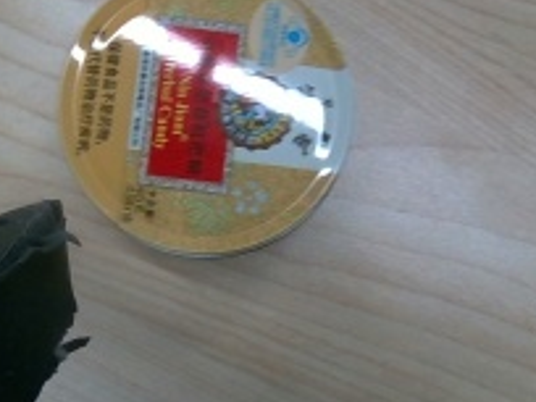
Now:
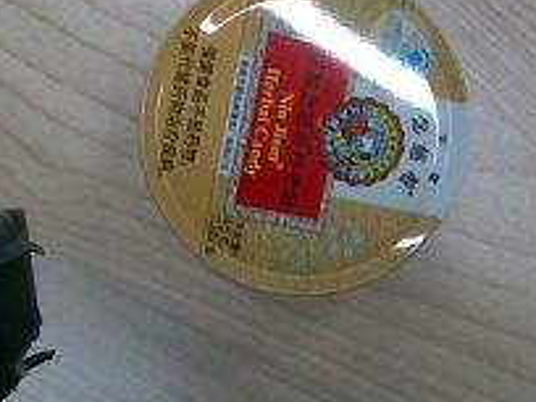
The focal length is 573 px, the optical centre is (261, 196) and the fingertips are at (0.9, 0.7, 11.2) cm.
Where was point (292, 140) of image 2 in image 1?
[193, 115]
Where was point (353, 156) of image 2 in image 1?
[249, 124]
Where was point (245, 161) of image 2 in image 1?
[153, 136]
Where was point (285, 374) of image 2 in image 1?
[223, 354]
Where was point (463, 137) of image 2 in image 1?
[347, 100]
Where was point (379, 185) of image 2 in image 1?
[275, 147]
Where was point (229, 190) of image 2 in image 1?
[141, 163]
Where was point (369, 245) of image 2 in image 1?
[272, 203]
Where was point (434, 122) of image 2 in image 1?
[319, 88]
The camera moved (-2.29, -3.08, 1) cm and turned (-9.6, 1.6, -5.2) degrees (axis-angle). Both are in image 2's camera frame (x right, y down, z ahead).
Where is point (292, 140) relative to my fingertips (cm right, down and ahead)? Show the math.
In image 1: (193, 115)
Lens distortion: small
Corrected for the turn = (193, 115) rotated by (9.6, -1.6, 5.2) degrees = (186, 6)
Parallax in y = 6 - 140 = -134 px
Pixels from centre = 6 - 196 = -190 px
Depth = (focal length * move down - pixels from centre * move ahead) / parallax = (573 * (-3.08) - (-190) * 1) / (-134) = (-1764.84 - (-190)) / (-134) = -1574.84 / (-134) = 11.8 cm
Right of the camera = (x - centre x) * depth / focal length = (292 - 261) * 11.8 / 573 = 0.6 cm
Down from the camera = (y - centre y) * depth / focal length = (140 - 196) * 11.8 / 573 = -1.2 cm
From the fingertips = (right, down, depth) - fingertips = (0.6, -1.2, 11.8) - (0.9, 0.7, 11.2) = (-0.3, -1.9, 0.6) cm
Between the fingers? maybe
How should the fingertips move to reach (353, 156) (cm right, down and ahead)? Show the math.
In image 1: (249, 124)
Lens distortion: small
Corrected for the turn = (249, 124) rotated by (9.6, -1.6, 5.2) degrees = (244, 22)
Parallax in y = 22 - 156 = -134 px
Pixels from centre = 22 - 196 = -174 px
Depth = (focal length * move down - pixels from centre * move ahead) / parallax = (573 * (-3.08) - (-174) * 1) / (-134) = (-1764.84 - (-174)) / (-134) = -1590.84 / (-134) = 11.9 cm
Right of the camera = (x - centre x) * depth / focal length = (353 - 261) * 11.9 / 573 = 1.9 cm
Down from the camera = (y - centre y) * depth / focal length = (156 - 196) * 11.9 / 573 = -0.8 cm
From the fingertips = (right, down, depth) - fingertips = (1.9, -0.8, 11.9) - (0.9, 0.7, 11.2) = (1.0, -1.5, 0.7) cm
Between the fingers? maybe
